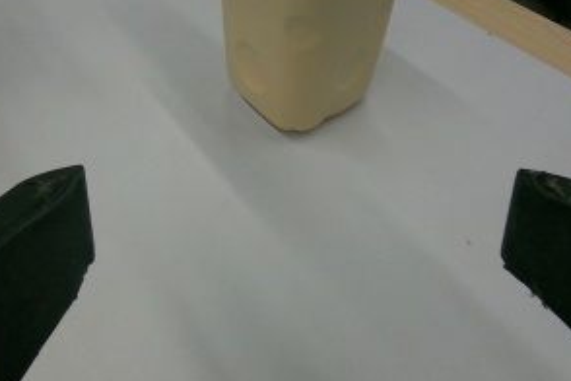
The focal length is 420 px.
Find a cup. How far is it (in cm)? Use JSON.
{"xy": [305, 30], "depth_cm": 21.1}
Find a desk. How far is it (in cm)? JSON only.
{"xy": [548, 39], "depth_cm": 38.4}
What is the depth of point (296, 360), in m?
0.195
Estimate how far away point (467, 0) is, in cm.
42.1
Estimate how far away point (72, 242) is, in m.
0.077
